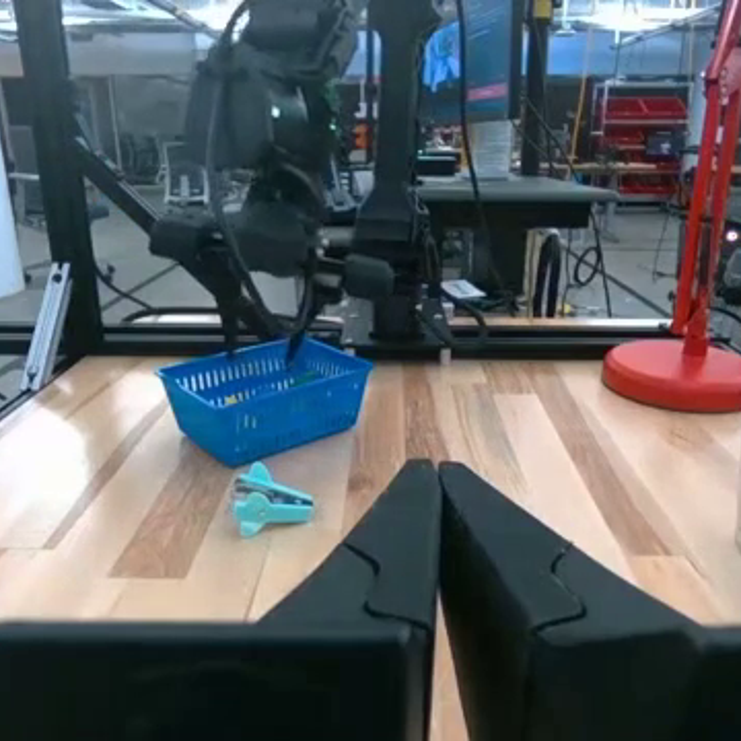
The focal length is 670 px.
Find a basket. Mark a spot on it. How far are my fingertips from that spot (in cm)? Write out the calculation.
Where the fingertips would meet: pixel (443, 490), depth ≈ 10.9 cm
Basket: pixel (256, 408), depth ≈ 49.8 cm
Ahead = object depth − fingertip depth = 49.8 − 10.9 = 38.9 cm
Right of the fingertips ≈ -10.1 cm
Down from the fingertips ≈ 0.5 cm
Straight-line distance = √(ahead² + right² + down²) = √(38.9² + (-10.1)² + 0.5²) = 40.2 cm
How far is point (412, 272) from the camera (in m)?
0.728
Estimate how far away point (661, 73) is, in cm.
407.1
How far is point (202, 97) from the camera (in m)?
0.424
